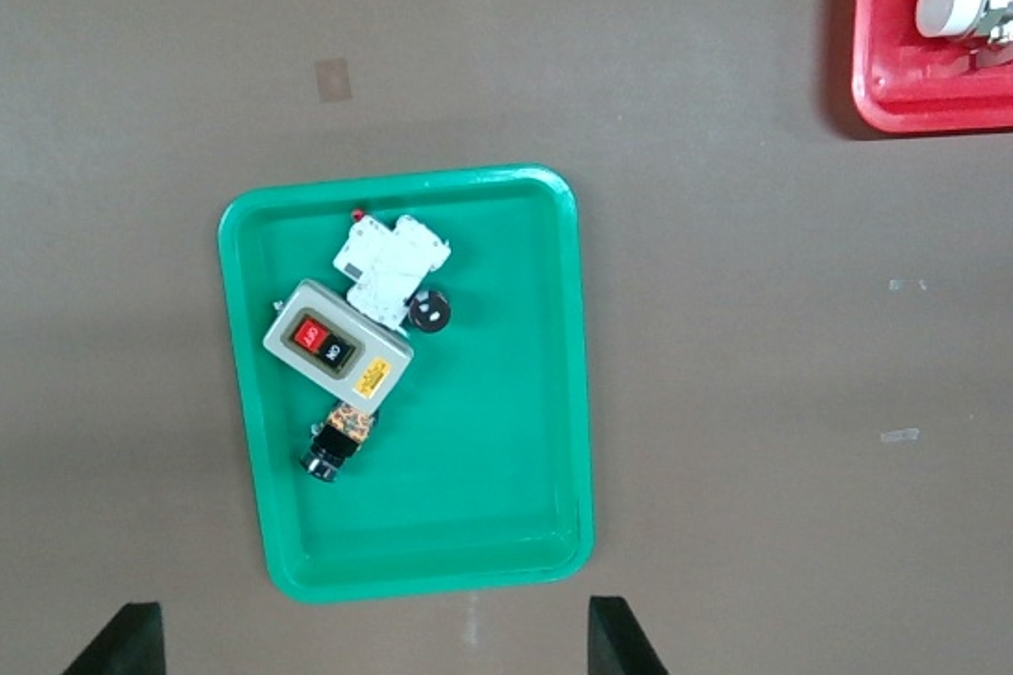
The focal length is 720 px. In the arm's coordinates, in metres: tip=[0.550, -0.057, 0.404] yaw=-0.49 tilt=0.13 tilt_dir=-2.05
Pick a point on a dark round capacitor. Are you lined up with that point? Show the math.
Dark round capacitor: at (429, 310)
Going straight down, the gripper lands at: (410, 320)
Gap right in the picture ~ 0.014 m
Gap up in the picture ~ 0.008 m
Picture right, in the arm's axes = (cos(yaw), sin(yaw)) = (cos(-0.49), sin(-0.49)) = (0.882, -0.471)
Picture up, in the arm's axes = (-sin(yaw), cos(yaw)) = (0.471, 0.882)
Move = gap right * picture right + gap up * picture up = 0.014 * (0.882, -0.471) + 0.008 * (0.471, 0.882) = (0.016, 0.000) m
New position = tip + move = (0.550, -0.057) + (0.016, 0.000) = (0.566, -0.057) m
Length of the move = sqrt(0.016**2 + 0.000**2) = 0.016 m
Lined up (within 0.02 m)? 0.016 < 0.02, so yes
